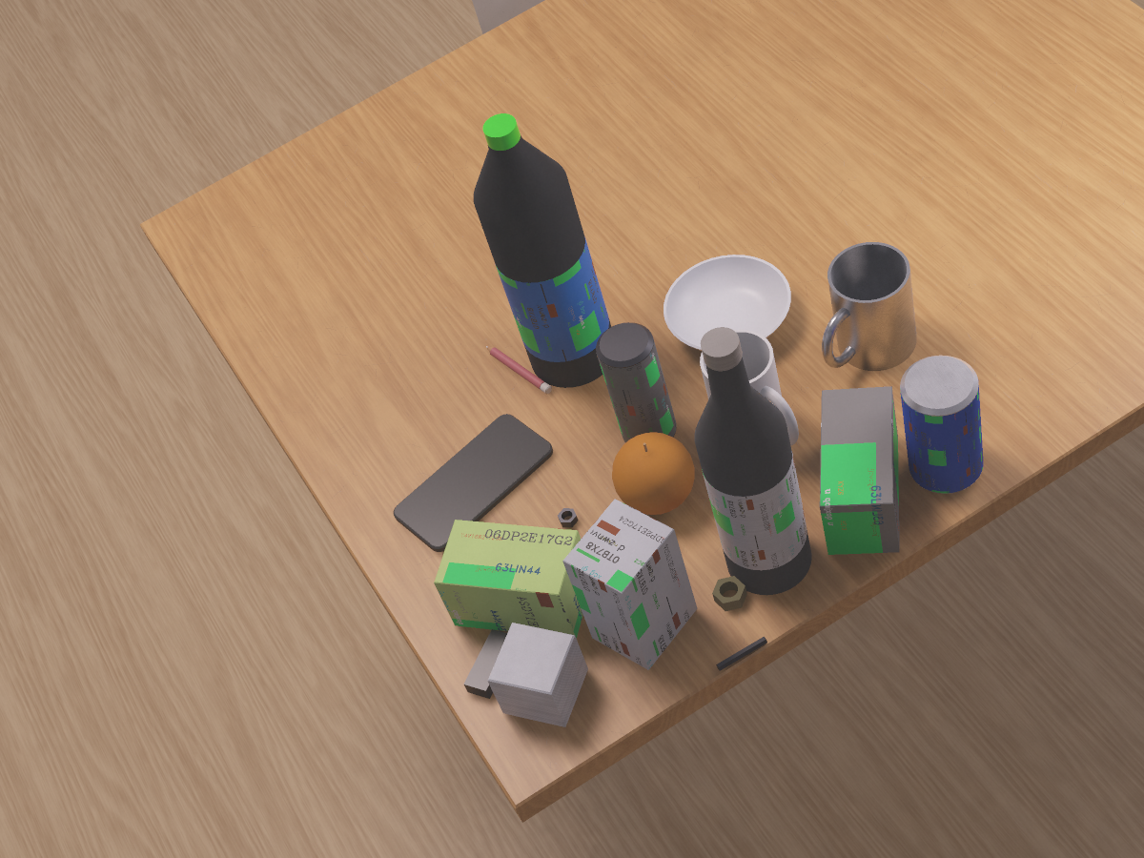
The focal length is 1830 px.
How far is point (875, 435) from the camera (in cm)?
159.5
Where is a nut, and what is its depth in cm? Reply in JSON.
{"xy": [726, 586], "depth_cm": 161.4}
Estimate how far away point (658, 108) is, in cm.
202.5
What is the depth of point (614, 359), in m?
1.63
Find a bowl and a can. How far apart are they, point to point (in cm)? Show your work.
Bowl: pixel (726, 298), depth ~ 182.5 cm
Can: pixel (942, 423), depth ~ 154.9 cm
Difference across the image ~ 20.3 cm
Depth difference = 182.5 - 154.9 = 27.6 cm
Distance = sqrt(difference across the image**2 + depth difference**2) = sqrt(20.3**2 + 27.6**2) = 34.3 cm
